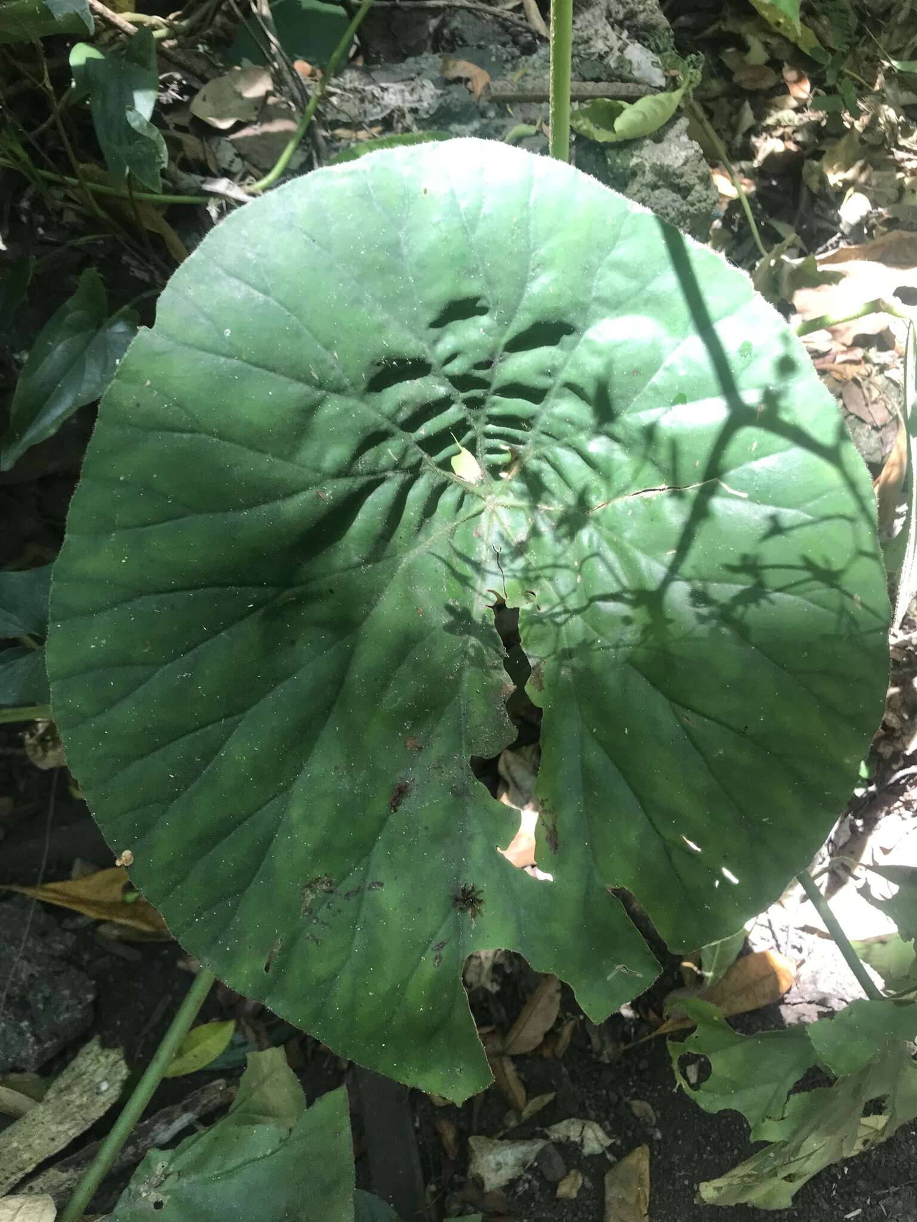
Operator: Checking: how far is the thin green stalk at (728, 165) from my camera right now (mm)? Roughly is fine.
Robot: 484 millimetres
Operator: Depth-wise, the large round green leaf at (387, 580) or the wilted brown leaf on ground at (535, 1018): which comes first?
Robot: The large round green leaf
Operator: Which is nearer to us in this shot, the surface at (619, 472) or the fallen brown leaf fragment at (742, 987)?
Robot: The surface at (619, 472)
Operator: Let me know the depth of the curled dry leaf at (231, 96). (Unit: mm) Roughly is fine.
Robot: 426 millimetres
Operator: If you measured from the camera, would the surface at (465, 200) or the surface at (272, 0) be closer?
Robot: The surface at (465, 200)
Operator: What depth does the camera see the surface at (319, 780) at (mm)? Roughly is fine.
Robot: 320 millimetres
